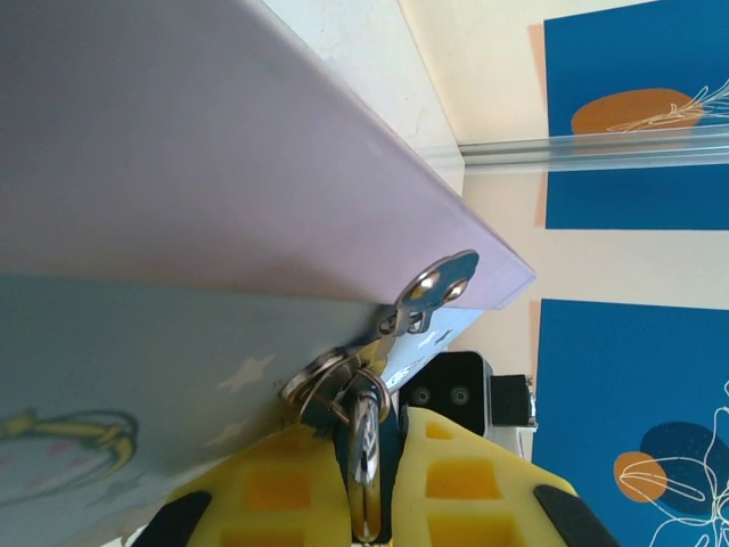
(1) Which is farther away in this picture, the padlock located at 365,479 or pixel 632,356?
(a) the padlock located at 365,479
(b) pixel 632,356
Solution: b
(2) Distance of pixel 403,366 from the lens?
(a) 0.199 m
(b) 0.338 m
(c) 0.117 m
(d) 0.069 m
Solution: c
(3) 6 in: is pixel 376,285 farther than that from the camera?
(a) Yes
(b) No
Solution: b
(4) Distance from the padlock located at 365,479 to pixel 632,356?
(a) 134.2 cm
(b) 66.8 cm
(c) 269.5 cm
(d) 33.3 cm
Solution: b
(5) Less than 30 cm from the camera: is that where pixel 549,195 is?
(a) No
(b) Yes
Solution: a
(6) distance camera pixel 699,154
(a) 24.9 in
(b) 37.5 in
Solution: a
